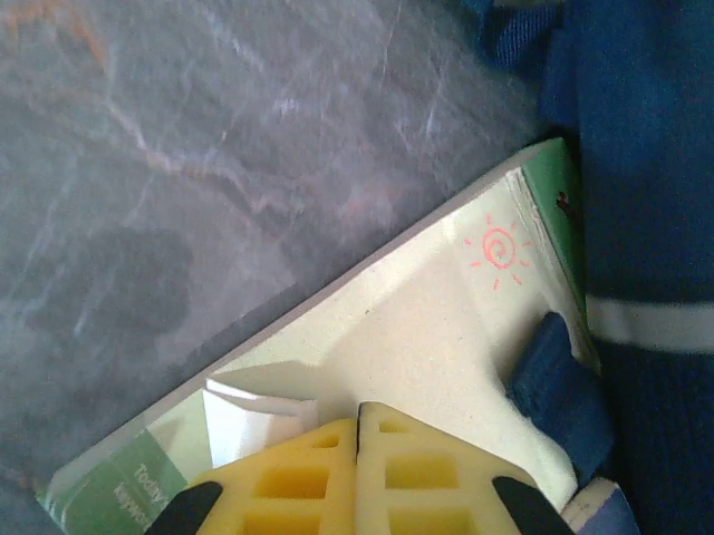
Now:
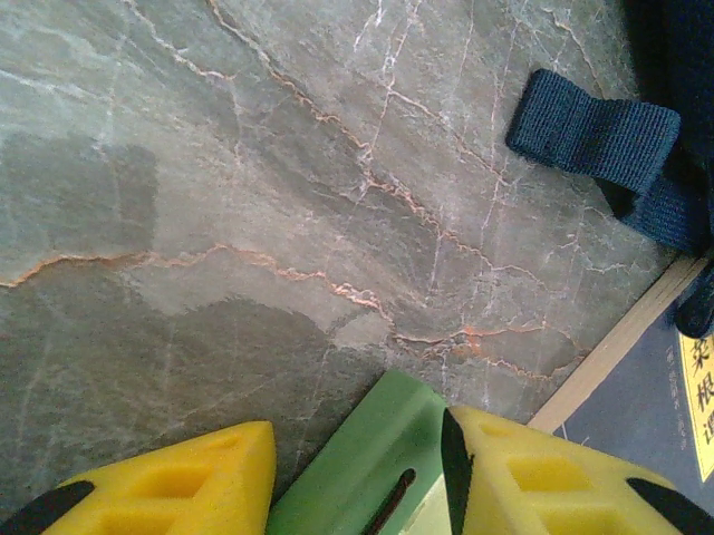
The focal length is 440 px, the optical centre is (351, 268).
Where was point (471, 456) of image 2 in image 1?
on the gripper
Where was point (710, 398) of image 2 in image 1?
out of view
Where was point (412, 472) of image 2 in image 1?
moved
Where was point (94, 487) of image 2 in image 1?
on the gripper
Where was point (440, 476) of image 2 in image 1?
moved
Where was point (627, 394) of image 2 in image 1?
out of view
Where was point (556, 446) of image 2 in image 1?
on the gripper
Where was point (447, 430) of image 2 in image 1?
on the gripper
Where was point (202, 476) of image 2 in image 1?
on the gripper
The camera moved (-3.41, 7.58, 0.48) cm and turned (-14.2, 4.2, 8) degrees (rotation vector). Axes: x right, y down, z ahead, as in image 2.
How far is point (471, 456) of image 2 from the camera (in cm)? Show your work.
Match in image 1: it moves with the camera, so can't triangulate
Depth ≈ 7.2 cm
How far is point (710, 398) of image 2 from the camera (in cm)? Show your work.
Match in image 1: out of view, so can't triangulate
Depth ≈ 20.3 cm
